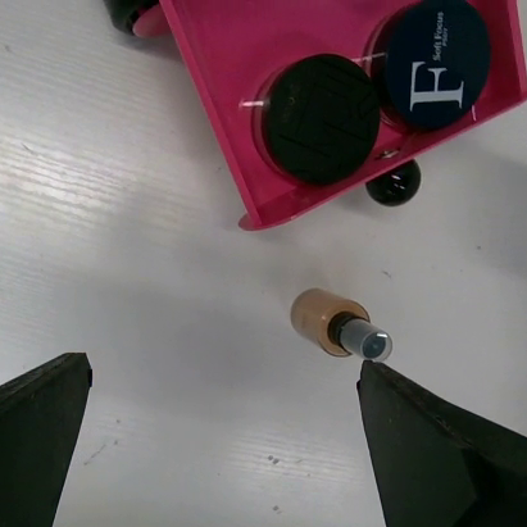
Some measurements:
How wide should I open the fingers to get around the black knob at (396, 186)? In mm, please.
28
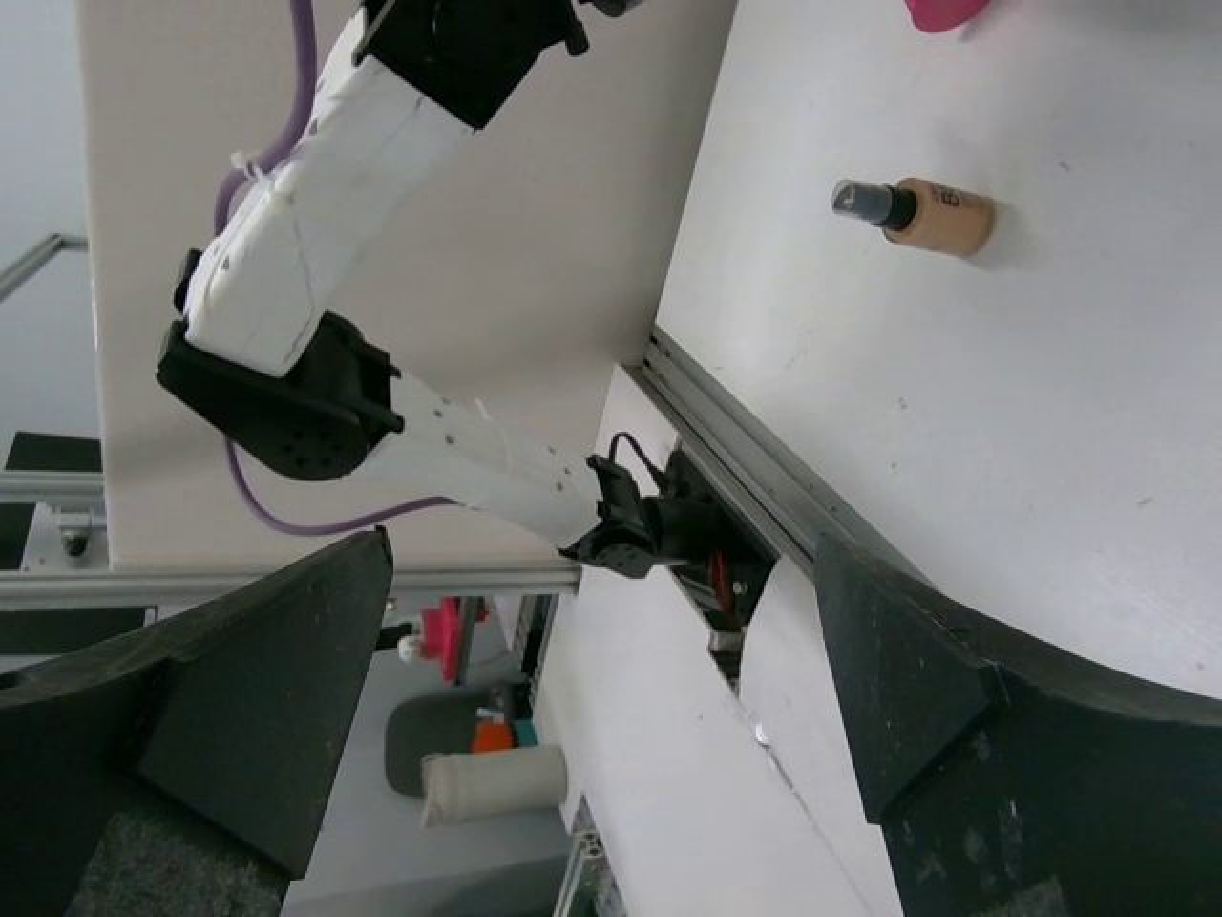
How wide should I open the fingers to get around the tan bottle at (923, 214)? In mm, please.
34
